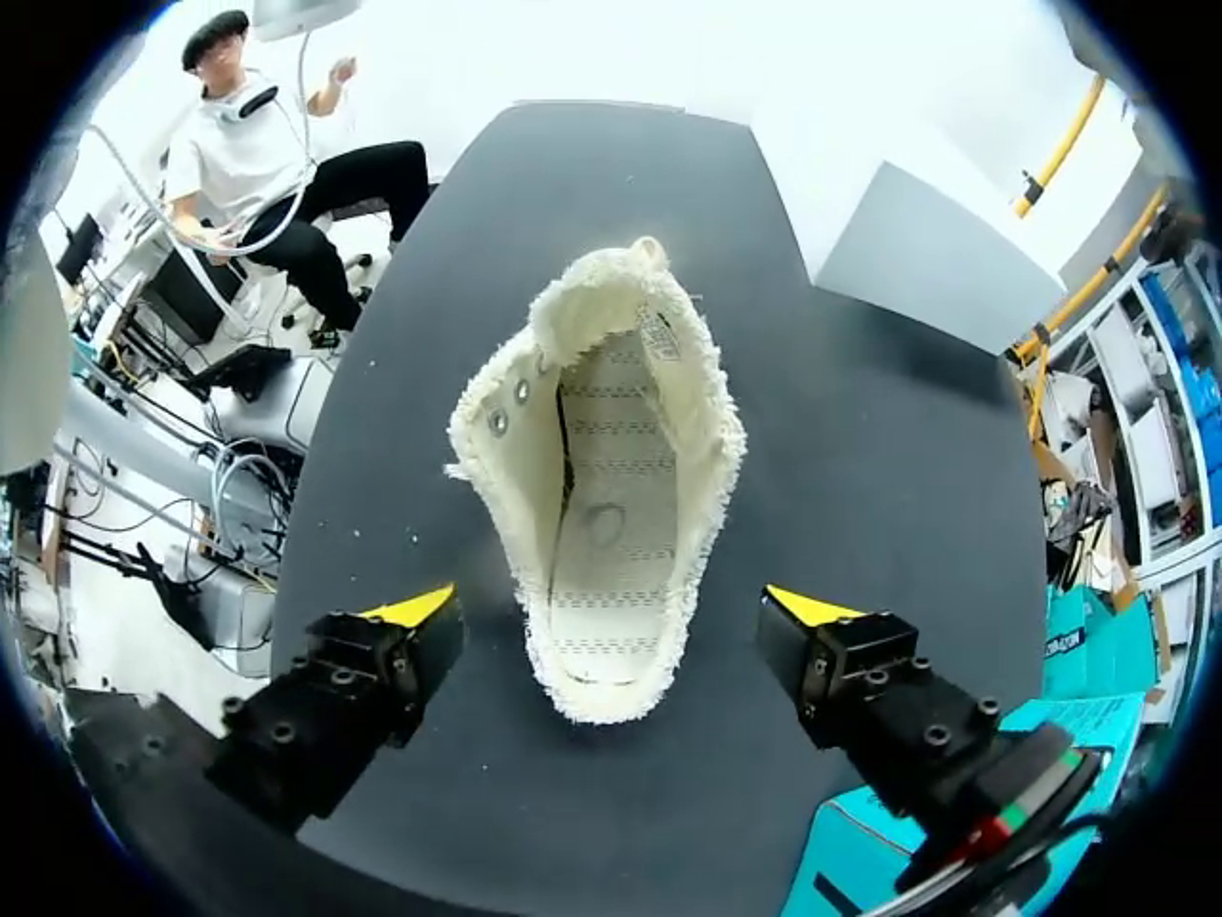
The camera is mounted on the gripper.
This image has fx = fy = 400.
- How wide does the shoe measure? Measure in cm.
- 9.6 centimetres.
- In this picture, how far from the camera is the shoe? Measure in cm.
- 21.4 centimetres.
